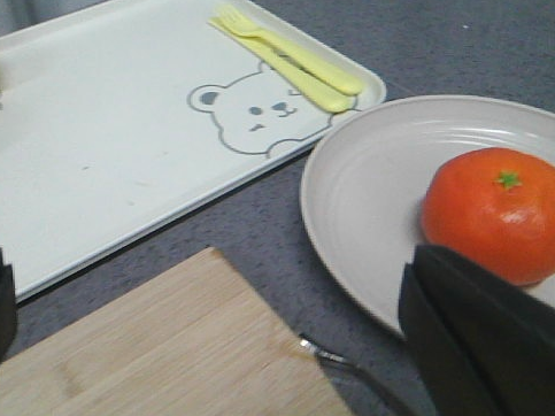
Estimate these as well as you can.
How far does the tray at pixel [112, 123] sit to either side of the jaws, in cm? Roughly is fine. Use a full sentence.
Measured sideways from the fingers, the position of the tray at pixel [112, 123] is 6 centimeters to the left.
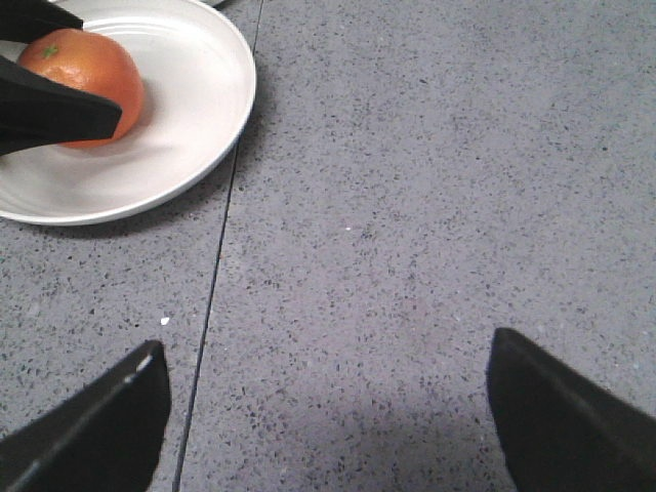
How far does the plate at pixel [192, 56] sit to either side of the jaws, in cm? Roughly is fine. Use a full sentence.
Measured sideways from the fingers, the position of the plate at pixel [192, 56] is 9 centimeters to the left.
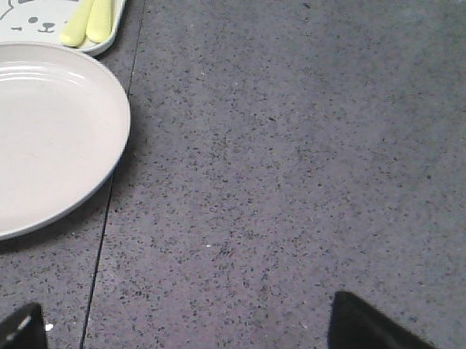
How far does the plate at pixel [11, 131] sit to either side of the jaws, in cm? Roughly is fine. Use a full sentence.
Measured sideways from the fingers, the position of the plate at pixel [11, 131] is 14 centimeters to the left.
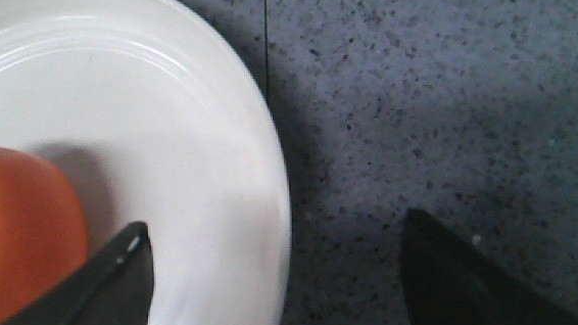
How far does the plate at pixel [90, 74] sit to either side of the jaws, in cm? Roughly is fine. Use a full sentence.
Measured sideways from the fingers, the position of the plate at pixel [90, 74] is 7 centimeters to the left.
